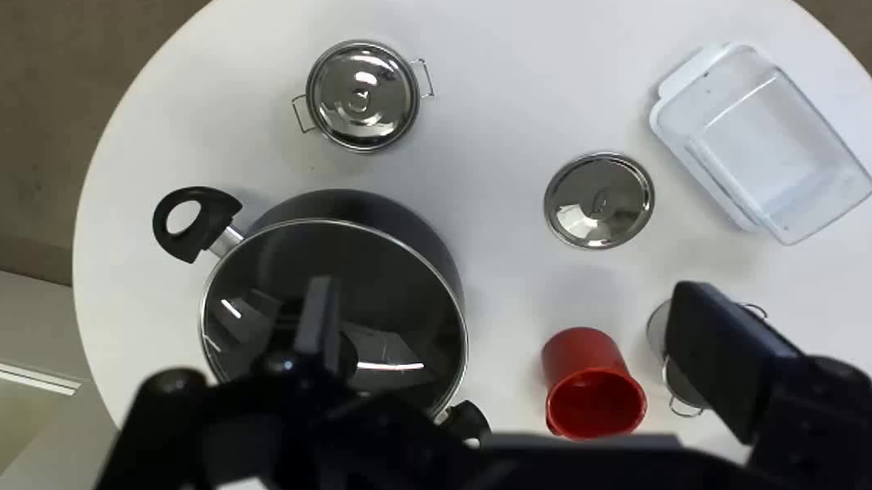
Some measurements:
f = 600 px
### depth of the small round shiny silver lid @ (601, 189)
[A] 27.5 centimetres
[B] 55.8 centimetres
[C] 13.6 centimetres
[B]

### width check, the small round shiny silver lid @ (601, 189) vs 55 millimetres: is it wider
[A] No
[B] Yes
[B]

